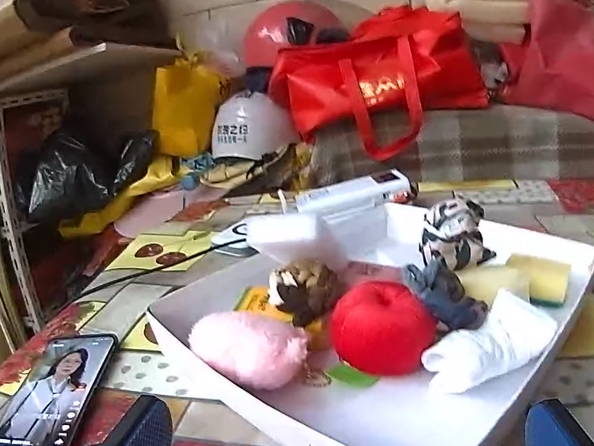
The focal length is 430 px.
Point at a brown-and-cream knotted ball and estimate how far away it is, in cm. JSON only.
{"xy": [302, 287], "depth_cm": 29.5}
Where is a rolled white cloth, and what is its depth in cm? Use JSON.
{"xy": [493, 346], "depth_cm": 24.2}
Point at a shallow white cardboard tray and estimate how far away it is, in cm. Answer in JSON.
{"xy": [389, 430], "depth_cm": 22.8}
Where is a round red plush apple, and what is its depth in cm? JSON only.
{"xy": [382, 325], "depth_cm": 25.0}
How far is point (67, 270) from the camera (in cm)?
101.4
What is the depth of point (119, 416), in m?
0.250
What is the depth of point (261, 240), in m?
0.282
